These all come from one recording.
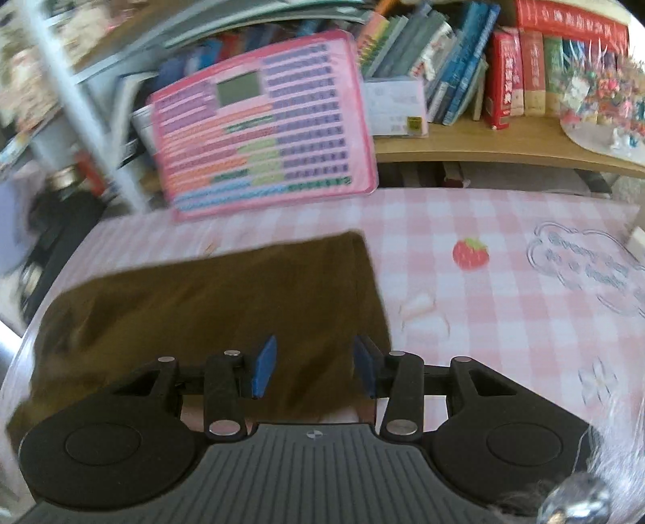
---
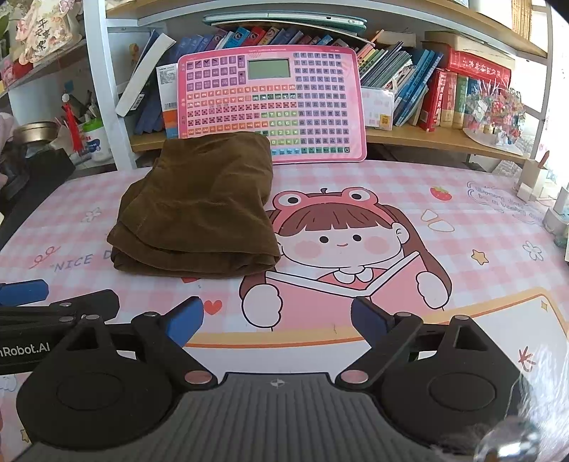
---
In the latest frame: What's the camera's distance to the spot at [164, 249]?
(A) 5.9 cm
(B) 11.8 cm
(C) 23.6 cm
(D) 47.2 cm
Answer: (C)
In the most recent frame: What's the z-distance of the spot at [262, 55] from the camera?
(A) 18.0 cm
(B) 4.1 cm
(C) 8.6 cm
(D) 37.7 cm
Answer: (D)
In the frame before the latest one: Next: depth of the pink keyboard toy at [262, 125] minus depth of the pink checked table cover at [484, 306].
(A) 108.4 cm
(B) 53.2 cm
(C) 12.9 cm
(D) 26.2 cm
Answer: (C)
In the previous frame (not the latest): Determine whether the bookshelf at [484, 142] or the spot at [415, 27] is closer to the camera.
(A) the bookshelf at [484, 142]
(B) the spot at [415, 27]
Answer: (B)
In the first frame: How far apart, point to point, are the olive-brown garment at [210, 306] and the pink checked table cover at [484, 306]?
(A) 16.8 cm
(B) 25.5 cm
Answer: (B)
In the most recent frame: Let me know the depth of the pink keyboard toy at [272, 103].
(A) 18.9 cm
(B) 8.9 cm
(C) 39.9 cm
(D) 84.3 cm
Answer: (C)
